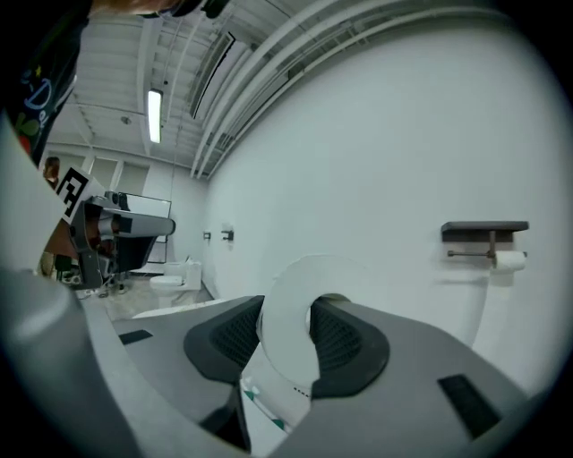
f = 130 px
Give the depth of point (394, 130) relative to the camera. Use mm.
412mm

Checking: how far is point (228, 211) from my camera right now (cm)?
156.1cm

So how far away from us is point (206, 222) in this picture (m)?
2.457m

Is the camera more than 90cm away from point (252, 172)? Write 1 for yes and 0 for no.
1

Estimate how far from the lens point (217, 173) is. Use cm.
242.3cm

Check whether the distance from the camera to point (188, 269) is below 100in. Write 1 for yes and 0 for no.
1

